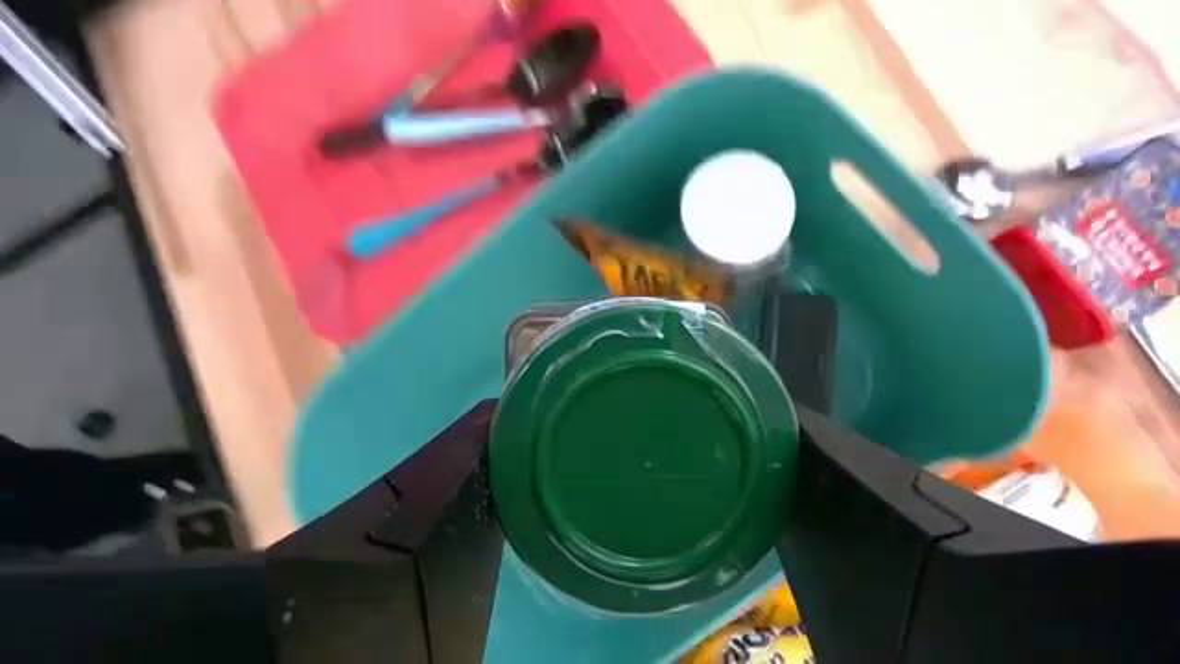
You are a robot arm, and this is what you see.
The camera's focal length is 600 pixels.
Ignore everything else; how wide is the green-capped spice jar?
1.7 in or so.
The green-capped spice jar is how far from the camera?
3.2 in or so.
